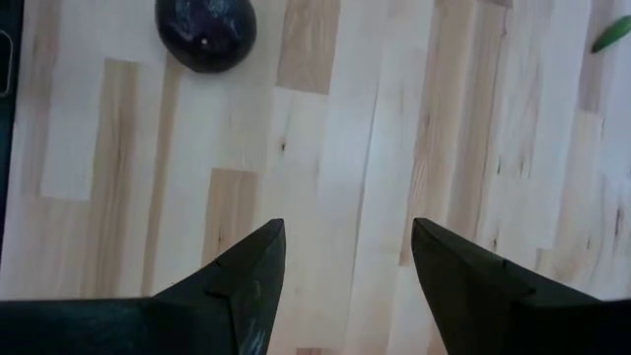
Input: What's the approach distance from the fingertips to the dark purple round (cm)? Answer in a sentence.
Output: The gripper's remaining advance to be level with the dark purple round is 13.2 cm.
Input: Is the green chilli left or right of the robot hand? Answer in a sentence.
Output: Relative to the gripper, the green chilli is on the right.
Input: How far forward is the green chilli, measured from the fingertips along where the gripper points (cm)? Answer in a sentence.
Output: Moving straight along its axis, the tool tip reaches the level of the green chilli after 26.6 cm.
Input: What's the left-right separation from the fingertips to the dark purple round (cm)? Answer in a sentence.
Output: Seen from the wrist camera, the dark purple round is offset from the fingertips by 8.3 cm to the left.
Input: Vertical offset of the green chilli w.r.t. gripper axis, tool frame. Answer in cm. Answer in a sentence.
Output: In the tool frame, the up-or-down offset from the tool line to the green chilli is 7.2 cm up.
